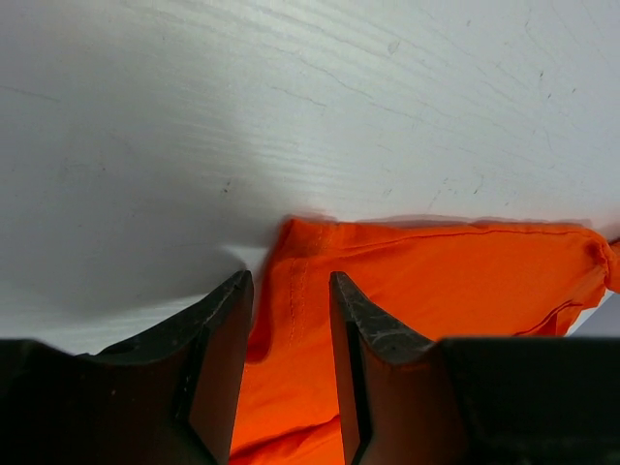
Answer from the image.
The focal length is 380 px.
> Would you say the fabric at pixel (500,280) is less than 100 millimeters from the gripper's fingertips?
No
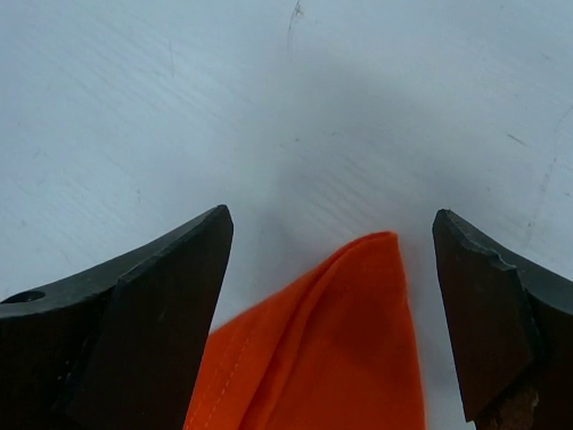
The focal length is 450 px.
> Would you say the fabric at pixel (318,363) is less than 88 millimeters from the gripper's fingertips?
Yes
